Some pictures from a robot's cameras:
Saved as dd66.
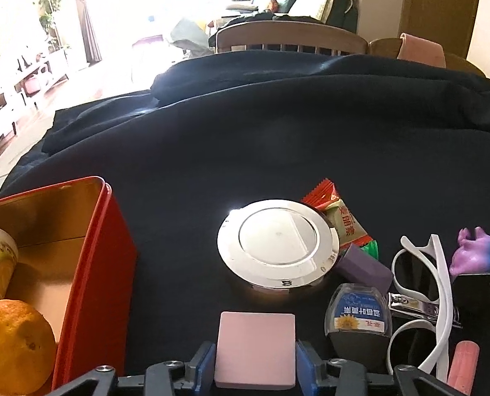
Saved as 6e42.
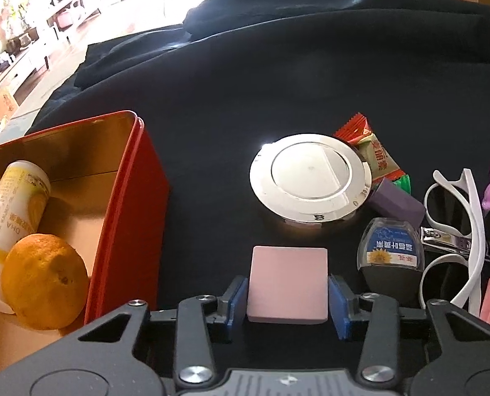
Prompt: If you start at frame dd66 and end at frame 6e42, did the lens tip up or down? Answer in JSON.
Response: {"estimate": "down"}

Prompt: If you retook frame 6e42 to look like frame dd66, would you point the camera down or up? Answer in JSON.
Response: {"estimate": "up"}

